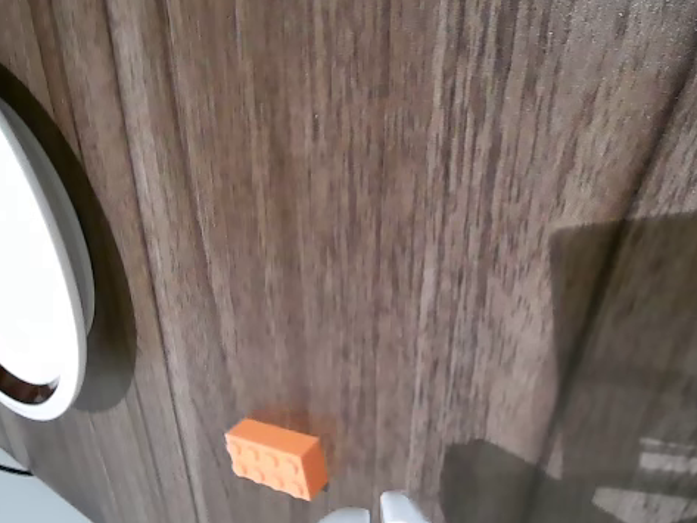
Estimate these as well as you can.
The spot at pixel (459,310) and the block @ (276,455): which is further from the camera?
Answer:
The block @ (276,455)
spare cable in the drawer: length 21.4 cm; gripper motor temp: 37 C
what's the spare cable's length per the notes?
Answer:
21.4 cm
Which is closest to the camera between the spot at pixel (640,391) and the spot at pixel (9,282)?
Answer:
The spot at pixel (640,391)
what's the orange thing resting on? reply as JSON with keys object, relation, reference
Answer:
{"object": "orange toy brick", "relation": "on", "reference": "wood-grain surface"}
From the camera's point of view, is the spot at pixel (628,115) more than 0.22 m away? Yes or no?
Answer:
No
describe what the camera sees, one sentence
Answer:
A brown wood-grain surface with an orange studded toy brick near the bottom, part of a white rounded object with a cutout at the left edge, pale gripper tips at the bottom and some shadows on the right.
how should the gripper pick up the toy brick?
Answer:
Close the fingers on two opposite sides of the brick and lift it straight up with light force.
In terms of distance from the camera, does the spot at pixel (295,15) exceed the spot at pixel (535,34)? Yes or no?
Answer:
Yes
